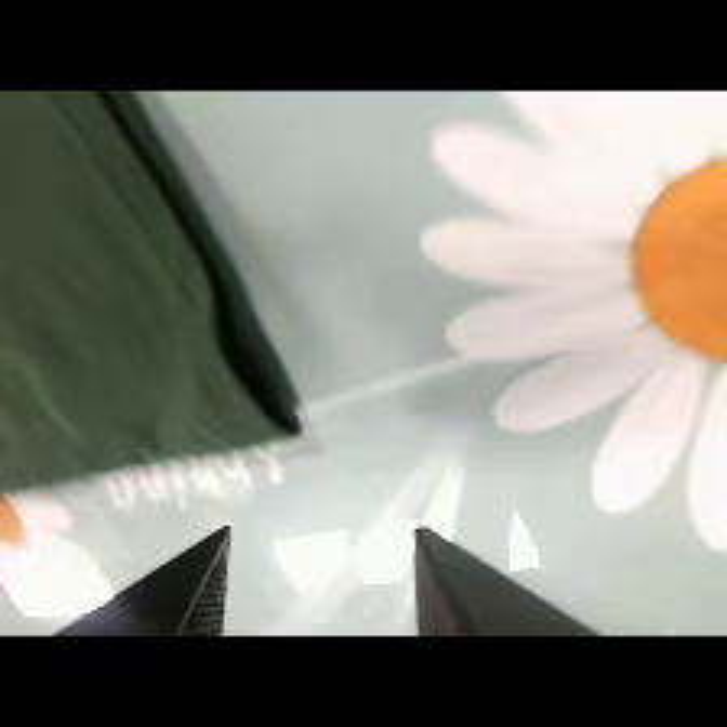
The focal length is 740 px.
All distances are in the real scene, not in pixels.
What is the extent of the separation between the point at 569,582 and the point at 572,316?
0.265 ft

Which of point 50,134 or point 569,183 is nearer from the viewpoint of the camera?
point 569,183

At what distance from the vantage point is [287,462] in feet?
0.798

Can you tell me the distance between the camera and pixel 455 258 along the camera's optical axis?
17.5cm

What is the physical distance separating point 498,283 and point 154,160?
0.334 ft

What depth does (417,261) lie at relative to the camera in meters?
0.181

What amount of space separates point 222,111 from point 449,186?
63 millimetres

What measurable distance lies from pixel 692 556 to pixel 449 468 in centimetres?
6.4

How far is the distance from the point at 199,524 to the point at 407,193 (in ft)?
0.534

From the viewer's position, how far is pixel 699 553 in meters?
0.181

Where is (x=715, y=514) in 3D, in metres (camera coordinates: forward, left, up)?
(0.174, -0.093, -0.026)

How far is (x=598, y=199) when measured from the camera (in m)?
0.152

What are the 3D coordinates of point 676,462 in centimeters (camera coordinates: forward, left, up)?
(17.2, -8.3, -1.4)

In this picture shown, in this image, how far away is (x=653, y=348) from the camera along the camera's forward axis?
0.162 metres

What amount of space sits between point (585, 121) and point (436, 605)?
10.8 cm

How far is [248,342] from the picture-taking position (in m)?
0.224

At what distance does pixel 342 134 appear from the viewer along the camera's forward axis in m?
0.175

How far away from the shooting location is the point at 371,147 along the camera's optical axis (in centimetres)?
17.3

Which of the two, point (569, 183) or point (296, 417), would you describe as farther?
point (296, 417)

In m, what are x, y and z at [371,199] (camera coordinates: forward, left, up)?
(0.179, -0.013, 0.049)
